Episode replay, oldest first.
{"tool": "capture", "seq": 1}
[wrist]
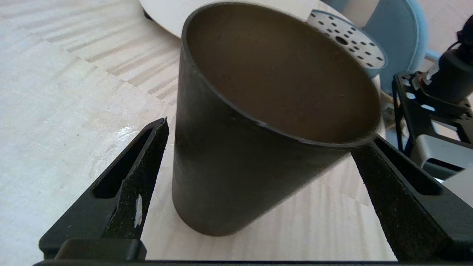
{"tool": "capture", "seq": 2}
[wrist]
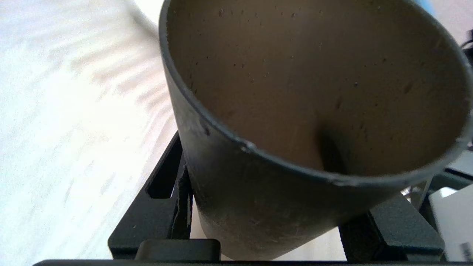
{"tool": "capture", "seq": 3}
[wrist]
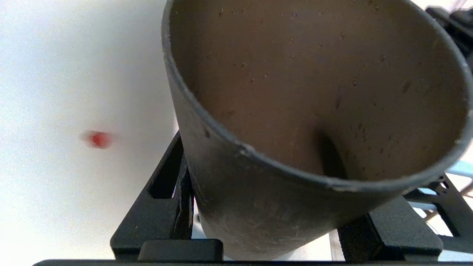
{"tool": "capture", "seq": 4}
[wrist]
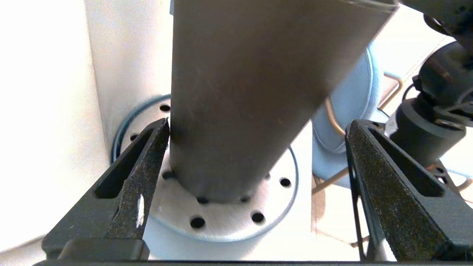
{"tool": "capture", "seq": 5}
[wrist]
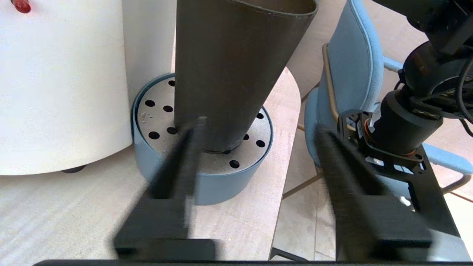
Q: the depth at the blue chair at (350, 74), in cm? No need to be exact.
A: 65 centimetres
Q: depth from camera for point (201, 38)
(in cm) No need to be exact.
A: 13 centimetres
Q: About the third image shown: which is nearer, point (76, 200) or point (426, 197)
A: point (76, 200)
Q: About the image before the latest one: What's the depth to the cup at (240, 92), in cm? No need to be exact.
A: 9 centimetres
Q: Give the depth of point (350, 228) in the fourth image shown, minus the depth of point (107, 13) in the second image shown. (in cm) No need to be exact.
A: 85 centimetres
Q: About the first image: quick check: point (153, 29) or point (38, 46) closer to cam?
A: point (38, 46)
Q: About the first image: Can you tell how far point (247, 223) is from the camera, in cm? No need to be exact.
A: 15 centimetres
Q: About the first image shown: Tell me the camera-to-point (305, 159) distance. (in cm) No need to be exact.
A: 8 centimetres
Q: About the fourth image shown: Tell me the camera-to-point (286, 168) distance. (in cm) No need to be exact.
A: 17 centimetres
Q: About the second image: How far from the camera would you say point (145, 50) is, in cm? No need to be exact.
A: 26 centimetres
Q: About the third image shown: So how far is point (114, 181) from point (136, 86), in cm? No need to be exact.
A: 5 centimetres
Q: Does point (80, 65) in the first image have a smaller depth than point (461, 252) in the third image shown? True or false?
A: true
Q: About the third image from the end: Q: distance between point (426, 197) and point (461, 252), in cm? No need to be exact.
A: 9 centimetres
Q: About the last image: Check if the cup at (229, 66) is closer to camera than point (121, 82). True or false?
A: true
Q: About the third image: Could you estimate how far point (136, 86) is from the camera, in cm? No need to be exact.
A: 10 centimetres
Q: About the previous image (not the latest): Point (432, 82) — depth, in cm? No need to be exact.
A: 30 centimetres
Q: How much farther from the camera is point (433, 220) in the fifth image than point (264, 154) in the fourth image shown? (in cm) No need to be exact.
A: 21 centimetres
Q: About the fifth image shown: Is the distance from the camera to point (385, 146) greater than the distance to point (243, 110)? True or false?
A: true
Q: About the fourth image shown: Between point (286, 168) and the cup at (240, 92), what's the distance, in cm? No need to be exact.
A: 10 centimetres
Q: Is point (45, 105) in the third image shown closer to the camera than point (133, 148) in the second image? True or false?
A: true
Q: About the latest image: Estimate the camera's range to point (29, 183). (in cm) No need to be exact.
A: 19 centimetres
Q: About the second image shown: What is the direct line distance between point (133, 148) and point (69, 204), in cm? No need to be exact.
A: 5 centimetres
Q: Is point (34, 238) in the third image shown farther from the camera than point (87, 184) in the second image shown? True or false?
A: false
